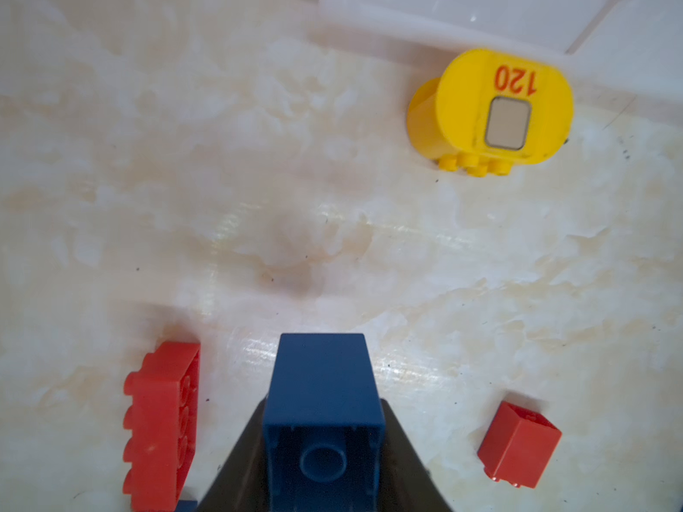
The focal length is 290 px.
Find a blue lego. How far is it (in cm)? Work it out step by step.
Location: (323, 424)
Edge pixels: (263, 422), (384, 422)
Size in the image = 384 − 263 = 121 px
Real size ≈ 3.1 cm
Depth = focal length × real size / size in the image = 290 × 3.1 / 121 = 7.4 cm
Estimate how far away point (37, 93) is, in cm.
12.9
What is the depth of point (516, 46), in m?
0.118
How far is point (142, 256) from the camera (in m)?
0.146
